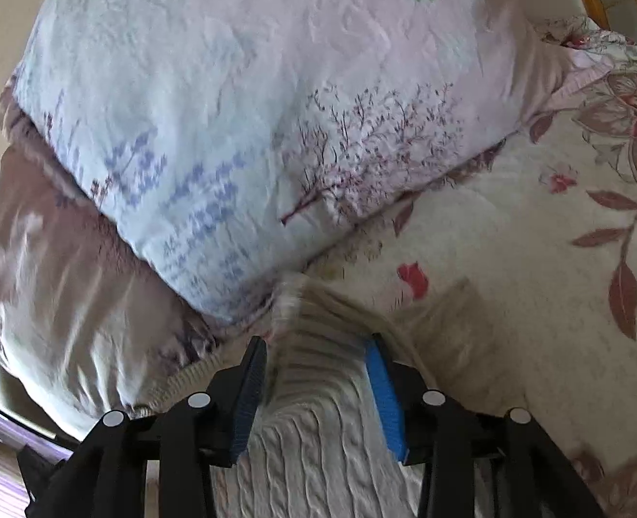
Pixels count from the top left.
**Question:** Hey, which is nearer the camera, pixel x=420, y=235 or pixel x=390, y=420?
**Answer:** pixel x=390, y=420

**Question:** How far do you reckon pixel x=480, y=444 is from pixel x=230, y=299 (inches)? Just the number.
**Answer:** 8.3

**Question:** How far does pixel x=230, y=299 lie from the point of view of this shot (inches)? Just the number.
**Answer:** 9.2

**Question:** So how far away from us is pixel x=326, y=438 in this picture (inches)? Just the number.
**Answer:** 5.6

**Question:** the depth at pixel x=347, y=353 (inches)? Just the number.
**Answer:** 4.9

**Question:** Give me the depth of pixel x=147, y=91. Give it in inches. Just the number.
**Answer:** 5.4

